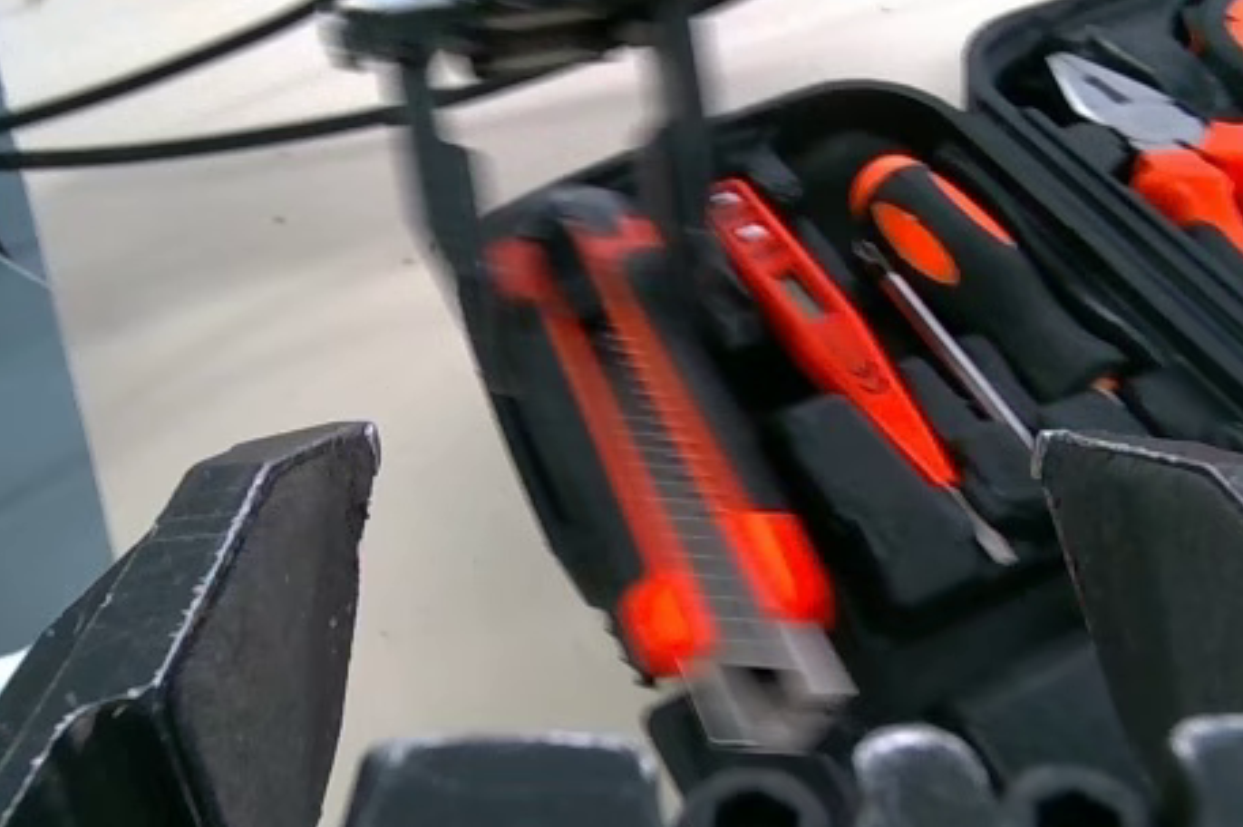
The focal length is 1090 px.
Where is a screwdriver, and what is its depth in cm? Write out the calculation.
Location: (956, 254)
Edges: (926, 303), (1003, 226)
Apparent size = √((1003 − 926)² + (303 − 226)²) = 109 px
Physical size ≈ 2.7 cm
Depth = focal length × physical size ÷ apparent size = 1090 × 2.7 ÷ 109 = 27.0 cm
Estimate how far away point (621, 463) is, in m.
0.196
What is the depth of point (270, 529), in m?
0.074
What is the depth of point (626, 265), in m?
0.230
